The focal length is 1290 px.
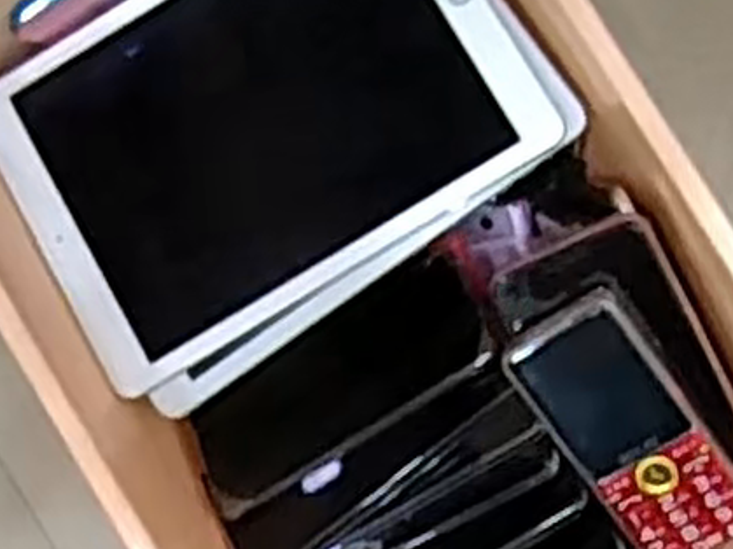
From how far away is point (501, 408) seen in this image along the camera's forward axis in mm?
589

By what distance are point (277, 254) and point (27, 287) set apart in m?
0.117

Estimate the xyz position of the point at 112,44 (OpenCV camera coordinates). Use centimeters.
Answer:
(-12.2, -11.1, 62.4)

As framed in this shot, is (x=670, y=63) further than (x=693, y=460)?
Yes

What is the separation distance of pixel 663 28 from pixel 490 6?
16.0cm

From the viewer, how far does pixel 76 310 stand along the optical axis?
1.981 feet

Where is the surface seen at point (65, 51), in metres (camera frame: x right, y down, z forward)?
(-0.144, -0.107, 0.621)

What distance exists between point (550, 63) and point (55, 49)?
236 millimetres

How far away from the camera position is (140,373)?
1.970ft

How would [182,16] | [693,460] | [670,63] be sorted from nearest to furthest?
1. [693,460]
2. [182,16]
3. [670,63]

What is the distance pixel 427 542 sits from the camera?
1.953 ft

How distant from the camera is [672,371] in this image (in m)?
0.558

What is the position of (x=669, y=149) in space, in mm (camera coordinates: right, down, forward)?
(126, -52, 532)

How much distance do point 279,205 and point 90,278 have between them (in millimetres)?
95

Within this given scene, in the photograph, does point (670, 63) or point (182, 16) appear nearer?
point (182, 16)

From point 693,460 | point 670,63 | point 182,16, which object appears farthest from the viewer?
point 670,63

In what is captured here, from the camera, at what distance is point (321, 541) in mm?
608

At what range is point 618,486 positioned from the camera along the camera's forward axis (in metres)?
0.573

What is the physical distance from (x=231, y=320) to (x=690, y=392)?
21.1cm

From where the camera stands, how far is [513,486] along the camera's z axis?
0.587 meters

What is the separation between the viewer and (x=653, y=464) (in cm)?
56.8

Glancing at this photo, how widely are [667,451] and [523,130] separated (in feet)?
0.514

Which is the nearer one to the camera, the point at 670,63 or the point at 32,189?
the point at 32,189
